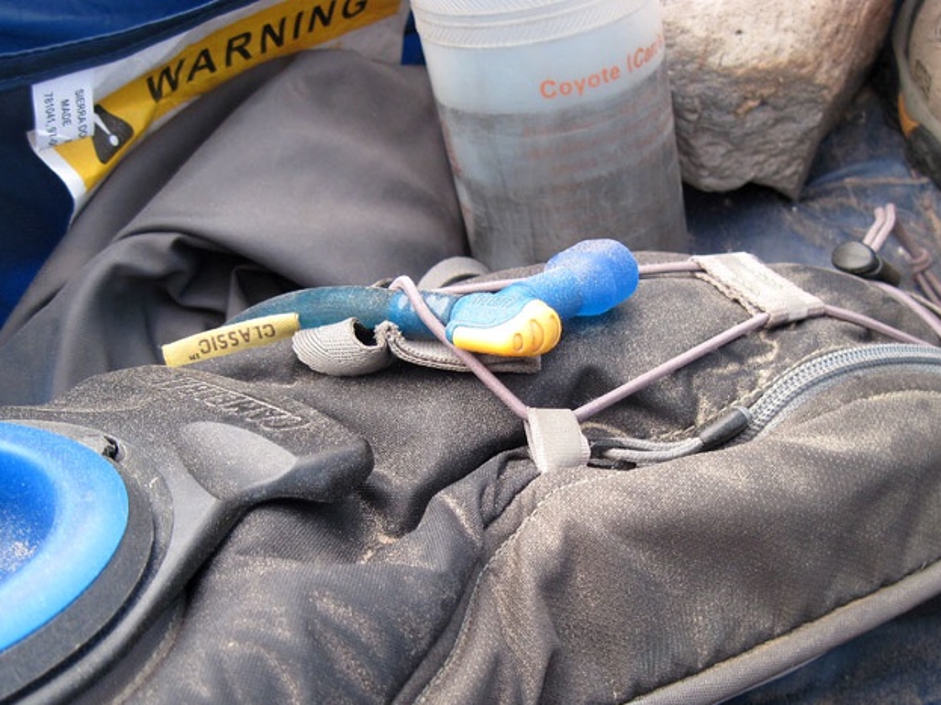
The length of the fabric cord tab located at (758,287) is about 5.4 cm.
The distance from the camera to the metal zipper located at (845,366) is 49.5 cm.
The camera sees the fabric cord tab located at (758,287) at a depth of 52.8 cm.
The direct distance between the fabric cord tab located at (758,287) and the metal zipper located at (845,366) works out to 5.2 cm.
